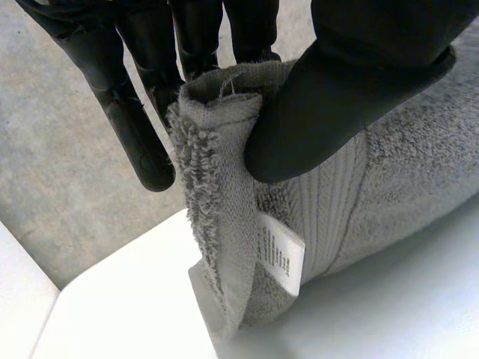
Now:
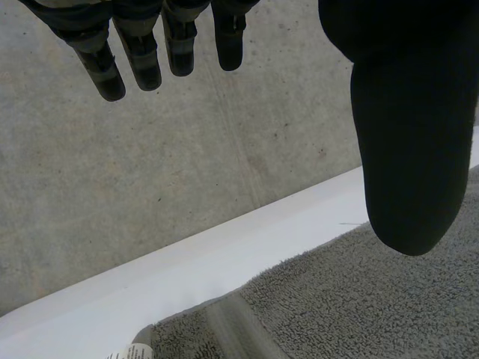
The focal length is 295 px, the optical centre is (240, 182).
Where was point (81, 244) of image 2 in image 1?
[117, 216]
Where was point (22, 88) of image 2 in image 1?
[31, 87]
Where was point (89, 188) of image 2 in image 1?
[112, 167]
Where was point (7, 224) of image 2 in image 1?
[51, 209]
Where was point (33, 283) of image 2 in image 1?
[85, 254]
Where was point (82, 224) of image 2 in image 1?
[113, 199]
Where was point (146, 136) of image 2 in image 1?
[151, 112]
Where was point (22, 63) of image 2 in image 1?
[25, 63]
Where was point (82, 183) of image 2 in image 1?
[105, 164]
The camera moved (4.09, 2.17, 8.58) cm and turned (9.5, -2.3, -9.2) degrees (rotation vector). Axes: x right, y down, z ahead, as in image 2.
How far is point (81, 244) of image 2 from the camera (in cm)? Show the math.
In image 1: (117, 216)
Lens distortion: small
Corrected for the turn = (117, 216) rotated by (-9.5, 2.3, 9.2) degrees = (120, 246)
Parallax in x = 120 − 81 = 39 px
Pixels from centre = 120 − 240 = -120 px
Depth = (focal length × move right − pixels from centre × move ahead) / parallax = (295 × 4.09 − (-120) × 8.58) / 39 = (1206.55 − (-1029.6)) / 39 = 2236.15 / 39 = 57.3 cm
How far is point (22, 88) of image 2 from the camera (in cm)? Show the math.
In image 1: (31, 87)
Lens distortion: small
Corrected for the turn = (31, 87) rotated by (-9.5, 2.3, 9.2) degrees = (70, 112)
Parallax in x = 70 − 22 = 48 px
Pixels from centre = 70 − 240 = -170 px
Depth = (focal length × move right − pixels from centre × move ahead) / parallax = (295 × 4.09 − (-170) × 8.58) / 48 = (1206.55 − (-1458.6)) / 48 = 2665.15 / 48 = 55.5 cm
